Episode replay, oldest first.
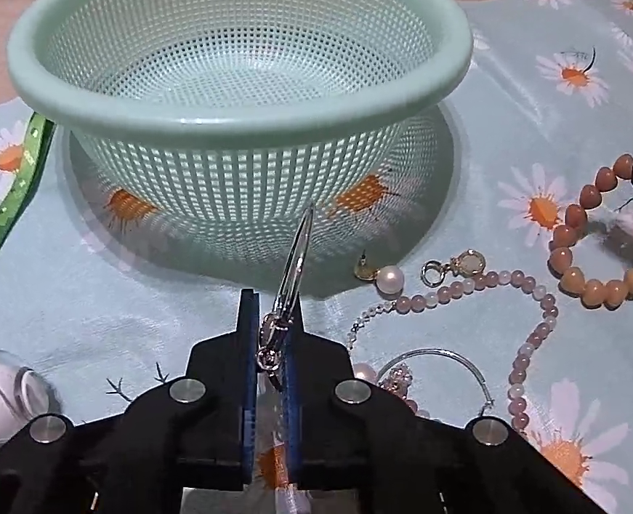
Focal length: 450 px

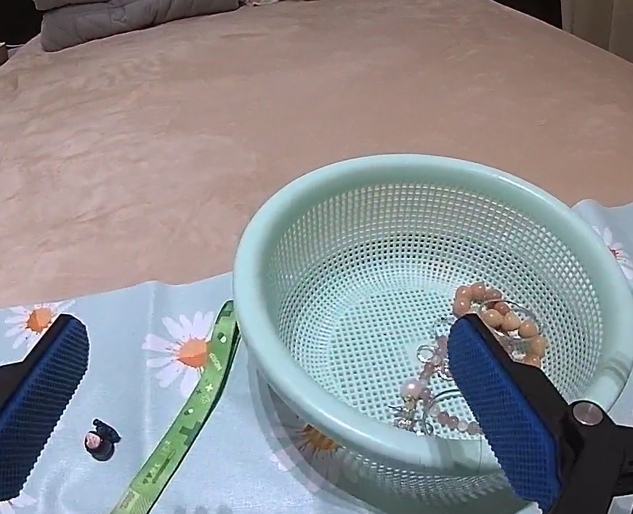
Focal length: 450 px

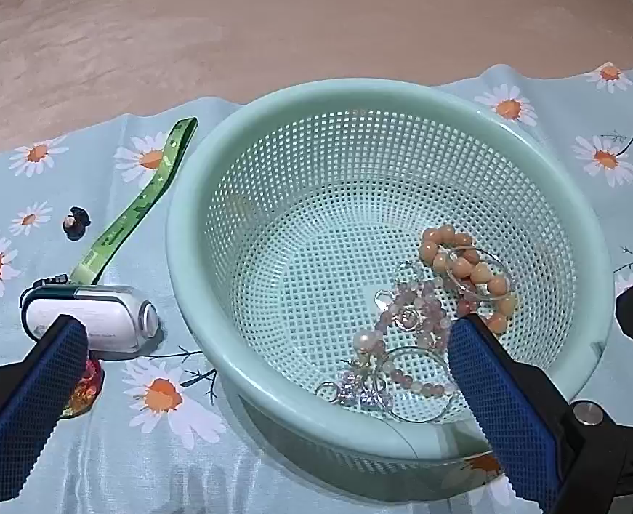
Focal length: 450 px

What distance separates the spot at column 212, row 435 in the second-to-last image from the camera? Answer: 226 mm.
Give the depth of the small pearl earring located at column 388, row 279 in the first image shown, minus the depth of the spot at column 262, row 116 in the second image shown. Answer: -334 mm.
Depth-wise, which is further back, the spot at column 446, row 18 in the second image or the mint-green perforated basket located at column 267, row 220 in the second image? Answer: The spot at column 446, row 18 in the second image.
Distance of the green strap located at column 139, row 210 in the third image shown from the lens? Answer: 293 mm.
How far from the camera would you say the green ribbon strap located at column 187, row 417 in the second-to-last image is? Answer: 231 mm.
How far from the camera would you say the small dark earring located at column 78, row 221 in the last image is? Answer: 283 mm.
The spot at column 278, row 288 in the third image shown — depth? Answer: 256 mm.
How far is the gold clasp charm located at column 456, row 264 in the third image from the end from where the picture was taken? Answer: 193 mm.
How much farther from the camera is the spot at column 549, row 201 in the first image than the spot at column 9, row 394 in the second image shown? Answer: 145 mm.
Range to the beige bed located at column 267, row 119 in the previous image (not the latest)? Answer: 509 mm.
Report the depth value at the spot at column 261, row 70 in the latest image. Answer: 409 mm.
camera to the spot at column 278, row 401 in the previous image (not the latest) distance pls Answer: 238 mm.
